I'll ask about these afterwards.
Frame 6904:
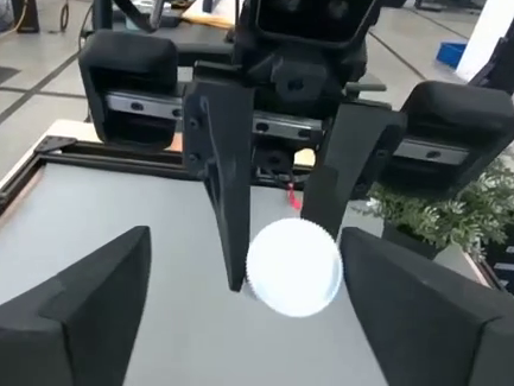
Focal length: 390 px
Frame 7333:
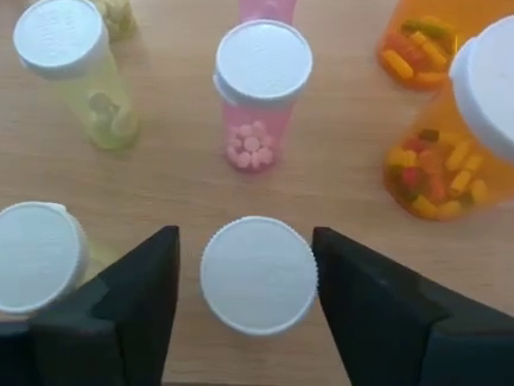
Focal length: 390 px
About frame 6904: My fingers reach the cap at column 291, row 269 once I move one centimetre right, zero centimetres down and one centimetre back.
